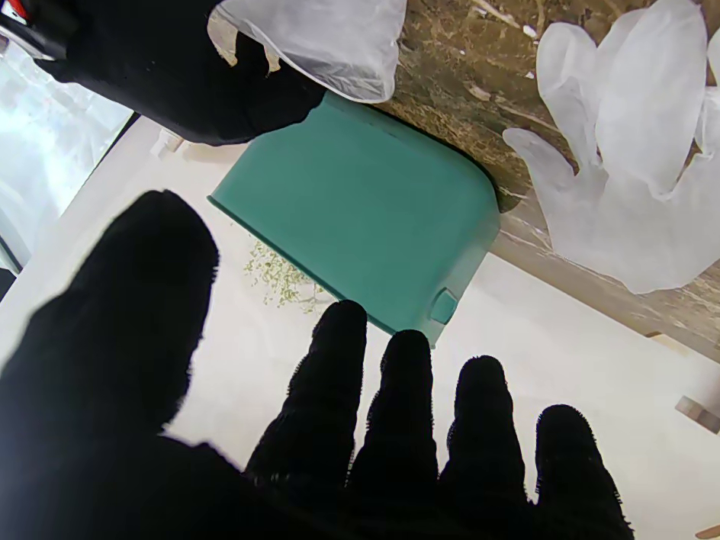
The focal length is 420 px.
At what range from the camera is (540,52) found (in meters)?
0.172

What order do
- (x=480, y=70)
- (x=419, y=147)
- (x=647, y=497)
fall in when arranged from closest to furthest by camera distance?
(x=480, y=70)
(x=419, y=147)
(x=647, y=497)

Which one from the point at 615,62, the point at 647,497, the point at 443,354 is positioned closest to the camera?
the point at 615,62

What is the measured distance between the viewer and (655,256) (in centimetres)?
21.9

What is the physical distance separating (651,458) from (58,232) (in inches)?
50.77

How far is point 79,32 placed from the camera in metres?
0.183

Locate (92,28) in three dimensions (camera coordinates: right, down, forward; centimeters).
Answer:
(-11.6, -10.5, 18.2)

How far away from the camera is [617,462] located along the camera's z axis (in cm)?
49.2

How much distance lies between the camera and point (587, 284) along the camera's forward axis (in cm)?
45.8

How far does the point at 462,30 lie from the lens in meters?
0.198

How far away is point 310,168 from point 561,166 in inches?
7.82

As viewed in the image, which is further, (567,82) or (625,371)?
(625,371)

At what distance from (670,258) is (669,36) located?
12.9 cm

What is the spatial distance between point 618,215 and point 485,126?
0.101 metres

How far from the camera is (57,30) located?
0.180 metres

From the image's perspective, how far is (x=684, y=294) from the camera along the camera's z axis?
0.316m

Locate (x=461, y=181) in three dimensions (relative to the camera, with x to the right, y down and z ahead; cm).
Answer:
(7.8, -6.8, 32.0)

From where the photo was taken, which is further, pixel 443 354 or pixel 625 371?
pixel 443 354

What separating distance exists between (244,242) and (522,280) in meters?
0.522

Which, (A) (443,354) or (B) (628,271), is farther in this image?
(A) (443,354)

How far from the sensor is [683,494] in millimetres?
456

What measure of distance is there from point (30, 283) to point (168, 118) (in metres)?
1.103

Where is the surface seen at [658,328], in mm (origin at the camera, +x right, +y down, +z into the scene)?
(320, 63, 437)
